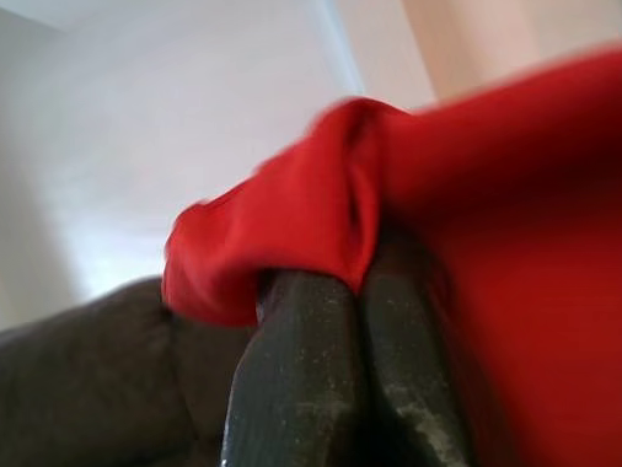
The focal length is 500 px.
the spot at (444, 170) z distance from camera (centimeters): 8
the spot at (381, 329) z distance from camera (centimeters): 6
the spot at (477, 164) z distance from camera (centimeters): 8
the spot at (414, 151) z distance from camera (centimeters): 8
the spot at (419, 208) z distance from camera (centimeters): 8
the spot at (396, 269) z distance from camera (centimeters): 7
